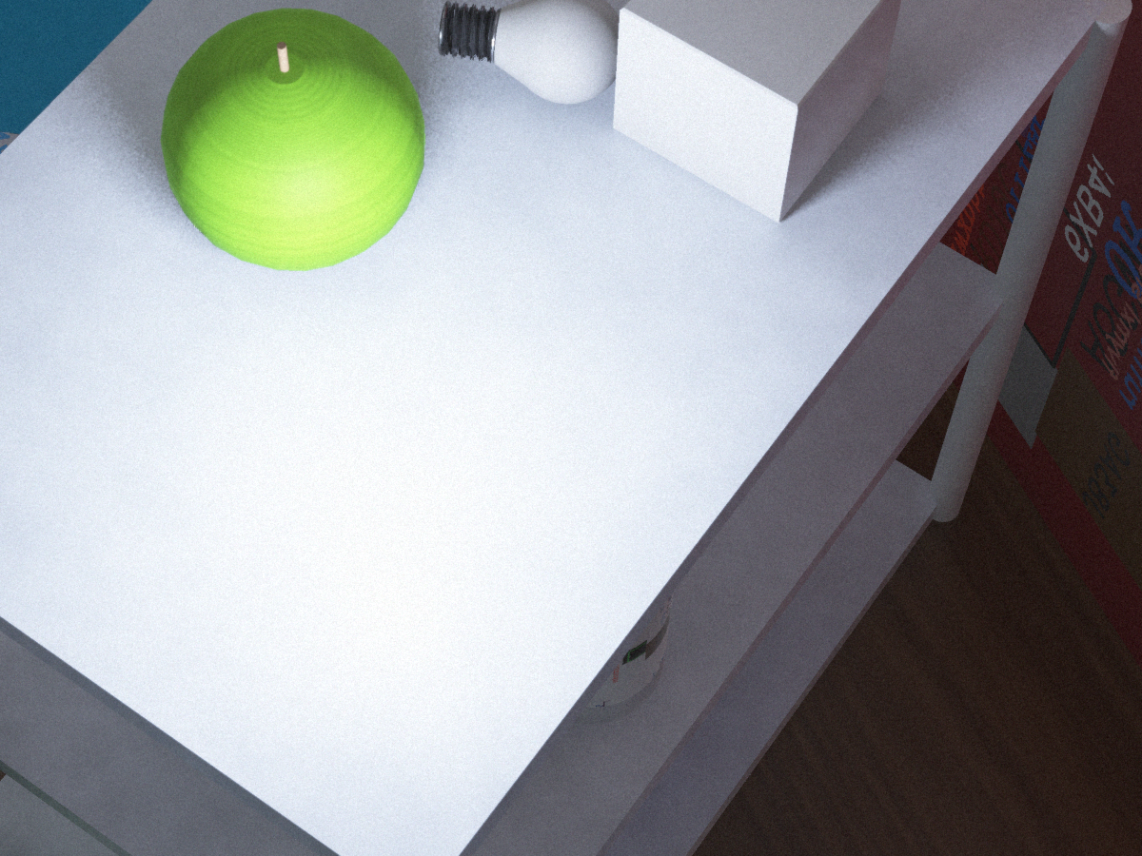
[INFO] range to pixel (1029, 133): 961 mm
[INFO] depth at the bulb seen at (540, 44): 745 mm
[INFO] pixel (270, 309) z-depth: 736 mm
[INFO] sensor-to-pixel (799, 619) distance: 1058 mm
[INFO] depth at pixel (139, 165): 758 mm
